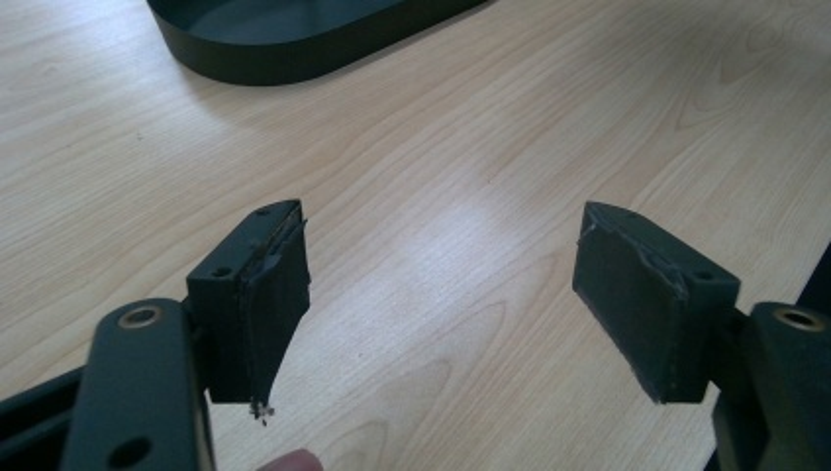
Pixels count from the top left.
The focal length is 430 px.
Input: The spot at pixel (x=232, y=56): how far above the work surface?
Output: Approx. 0.020 metres
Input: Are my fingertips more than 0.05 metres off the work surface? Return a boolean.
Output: True
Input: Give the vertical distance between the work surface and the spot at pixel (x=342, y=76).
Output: Approx. 0.000 metres
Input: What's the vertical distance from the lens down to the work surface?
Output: Approx. 0.184 metres
